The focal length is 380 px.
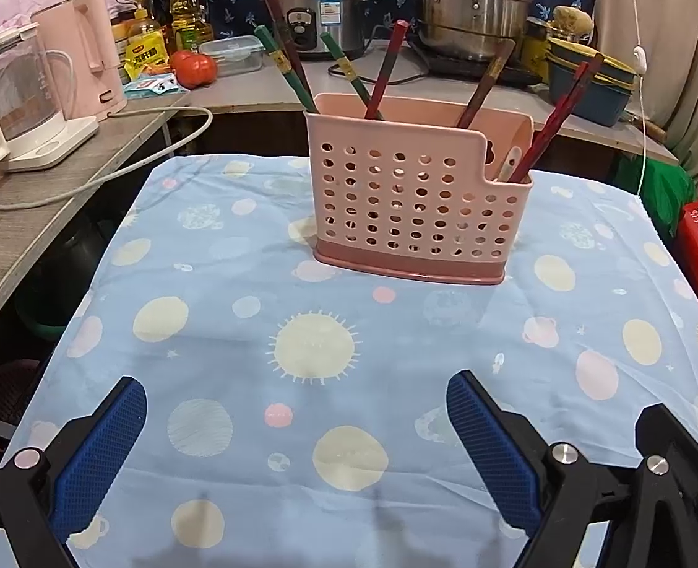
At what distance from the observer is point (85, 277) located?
51.4 cm

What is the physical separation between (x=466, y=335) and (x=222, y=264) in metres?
0.234

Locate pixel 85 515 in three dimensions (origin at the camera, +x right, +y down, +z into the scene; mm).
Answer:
(-55, 53, 57)

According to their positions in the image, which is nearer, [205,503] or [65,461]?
[65,461]

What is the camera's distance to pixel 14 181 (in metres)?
0.378

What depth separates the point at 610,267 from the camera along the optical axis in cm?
35.9

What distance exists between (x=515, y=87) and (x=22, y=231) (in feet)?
3.142

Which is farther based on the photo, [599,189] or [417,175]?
[599,189]

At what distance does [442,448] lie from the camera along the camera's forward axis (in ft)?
0.767

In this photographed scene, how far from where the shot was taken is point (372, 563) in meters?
0.180

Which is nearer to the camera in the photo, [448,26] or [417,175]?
[417,175]

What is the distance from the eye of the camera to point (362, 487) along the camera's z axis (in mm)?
215

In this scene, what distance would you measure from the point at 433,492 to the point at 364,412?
0.244 ft

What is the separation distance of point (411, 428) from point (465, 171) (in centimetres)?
18.6

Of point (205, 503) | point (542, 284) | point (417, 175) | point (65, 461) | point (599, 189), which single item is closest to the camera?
point (65, 461)

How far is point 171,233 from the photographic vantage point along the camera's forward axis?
1.274 ft

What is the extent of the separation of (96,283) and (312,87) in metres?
0.535

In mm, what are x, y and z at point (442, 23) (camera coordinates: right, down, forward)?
(227, -557, 674)

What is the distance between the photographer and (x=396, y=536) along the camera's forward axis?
192 millimetres

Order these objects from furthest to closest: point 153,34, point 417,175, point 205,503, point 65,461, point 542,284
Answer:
point 153,34
point 542,284
point 417,175
point 205,503
point 65,461

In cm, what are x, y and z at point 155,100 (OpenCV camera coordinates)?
(-33.9, -33.1, 56.2)

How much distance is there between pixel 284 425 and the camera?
0.244m

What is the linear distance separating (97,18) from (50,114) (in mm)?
173
